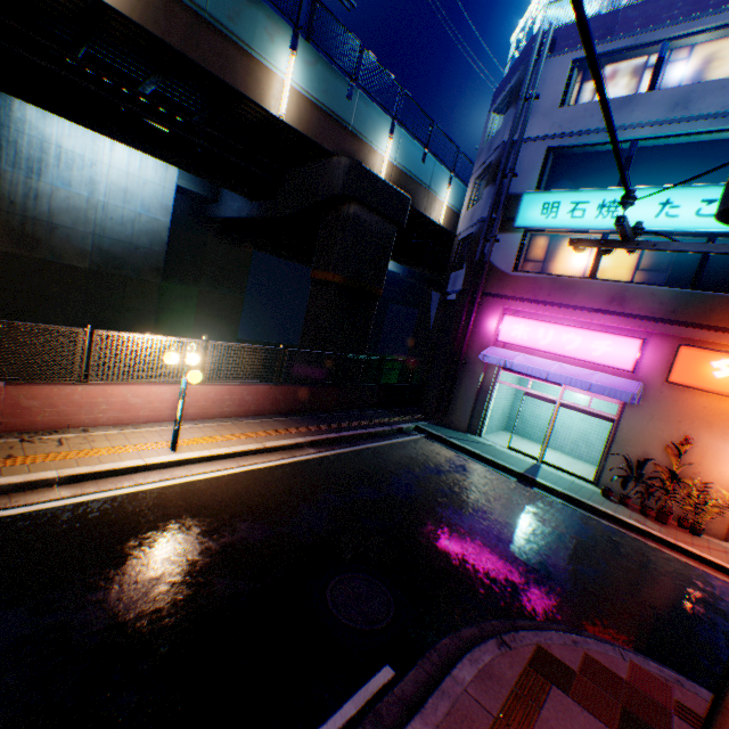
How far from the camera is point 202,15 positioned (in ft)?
31.4

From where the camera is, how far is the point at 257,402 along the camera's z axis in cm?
1126

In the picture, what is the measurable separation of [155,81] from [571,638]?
16603 millimetres

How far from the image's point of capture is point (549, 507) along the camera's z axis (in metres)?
10.3

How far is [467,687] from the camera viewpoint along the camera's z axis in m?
4.24

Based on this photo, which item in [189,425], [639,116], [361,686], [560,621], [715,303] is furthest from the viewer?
[639,116]

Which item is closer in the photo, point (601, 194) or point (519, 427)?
point (601, 194)

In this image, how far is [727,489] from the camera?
404 inches

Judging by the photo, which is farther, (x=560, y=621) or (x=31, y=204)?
(x=31, y=204)

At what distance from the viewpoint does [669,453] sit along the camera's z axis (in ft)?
35.6

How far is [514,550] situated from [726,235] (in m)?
10.8

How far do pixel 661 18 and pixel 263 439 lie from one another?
17811mm

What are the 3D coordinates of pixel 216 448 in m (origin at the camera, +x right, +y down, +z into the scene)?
(-3.52, 2.00, 8.69)

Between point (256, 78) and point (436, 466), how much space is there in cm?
1303

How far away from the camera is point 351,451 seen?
36.0 ft

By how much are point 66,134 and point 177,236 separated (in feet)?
20.9

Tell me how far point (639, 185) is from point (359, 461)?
42.5 feet

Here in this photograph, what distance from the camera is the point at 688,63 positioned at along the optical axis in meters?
11.5

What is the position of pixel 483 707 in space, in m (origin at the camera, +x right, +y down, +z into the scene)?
(1.32, 3.81, 4.05)

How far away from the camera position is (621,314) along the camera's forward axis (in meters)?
11.8

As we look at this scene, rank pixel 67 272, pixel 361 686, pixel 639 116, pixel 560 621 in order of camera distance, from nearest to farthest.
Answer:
1. pixel 361 686
2. pixel 560 621
3. pixel 639 116
4. pixel 67 272

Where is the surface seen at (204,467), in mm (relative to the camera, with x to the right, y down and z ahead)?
(-3543, 2282, 8070)

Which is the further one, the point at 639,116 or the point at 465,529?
the point at 639,116
